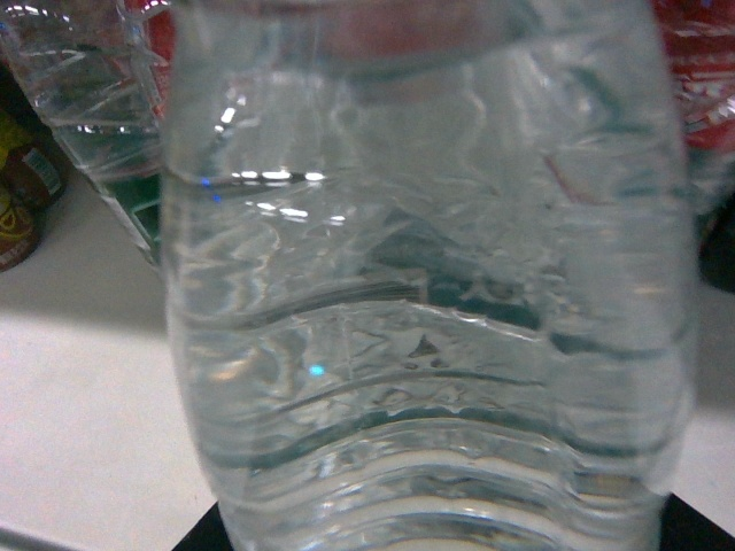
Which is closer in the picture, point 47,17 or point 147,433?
point 47,17

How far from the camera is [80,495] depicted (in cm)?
22.3

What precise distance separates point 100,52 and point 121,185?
0.050 metres

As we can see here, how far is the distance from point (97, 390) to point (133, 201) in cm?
13.3

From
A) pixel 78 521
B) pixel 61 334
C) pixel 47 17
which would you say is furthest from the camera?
pixel 61 334

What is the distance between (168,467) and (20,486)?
78mm

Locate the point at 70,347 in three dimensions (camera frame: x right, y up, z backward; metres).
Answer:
(-0.194, -0.039, -0.288)

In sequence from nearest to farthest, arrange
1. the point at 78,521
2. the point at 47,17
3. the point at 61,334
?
the point at 47,17, the point at 78,521, the point at 61,334

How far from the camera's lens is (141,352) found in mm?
276

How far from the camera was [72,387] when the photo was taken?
0.877ft

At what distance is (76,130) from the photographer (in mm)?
175

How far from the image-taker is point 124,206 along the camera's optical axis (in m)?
0.194

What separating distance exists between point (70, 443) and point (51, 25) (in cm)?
20.1

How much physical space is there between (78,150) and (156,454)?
0.149 metres

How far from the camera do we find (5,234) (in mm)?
331

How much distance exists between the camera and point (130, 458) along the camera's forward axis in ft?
0.760

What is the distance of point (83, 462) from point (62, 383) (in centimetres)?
6.0

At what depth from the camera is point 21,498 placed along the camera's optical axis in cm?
22.6

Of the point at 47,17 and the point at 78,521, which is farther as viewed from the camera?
the point at 78,521

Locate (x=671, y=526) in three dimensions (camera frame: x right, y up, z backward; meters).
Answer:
(0.050, -0.041, -0.077)

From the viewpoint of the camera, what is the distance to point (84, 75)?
0.533 feet

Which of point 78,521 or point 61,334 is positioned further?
point 61,334

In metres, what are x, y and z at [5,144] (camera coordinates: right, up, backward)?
(-0.281, 0.107, -0.344)
